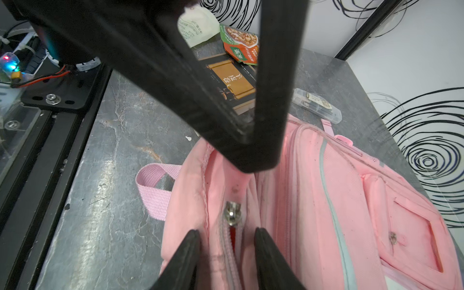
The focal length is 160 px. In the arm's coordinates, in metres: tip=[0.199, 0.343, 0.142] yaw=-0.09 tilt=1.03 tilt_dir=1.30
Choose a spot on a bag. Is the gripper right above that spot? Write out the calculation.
Bag: pixel (316, 201)
Going straight down, the gripper lands at: (224, 236)
Gap right in the image ~ 0.109 m
Gap up in the image ~ 0.031 m
Image right, in the arm's axes = (cos(yaw), sin(yaw)) = (cos(-0.09), sin(-0.09)) = (0.996, -0.090)
Image up, in the arm's axes = (-sin(yaw), cos(yaw)) = (0.090, 0.996)
Move = gap right * image right + gap up * image up = 0.109 * (0.996, -0.090) + 0.031 * (0.090, 0.996) = (0.111, 0.021) m
Goal = tip + move = (0.199, 0.343) + (0.111, 0.021) = (0.310, 0.364) m
Length of the move = sqrt(0.111**2 + 0.021**2) = 0.113 m
Lined up (within 0.02 m)? 0.113 >= 0.02, so no
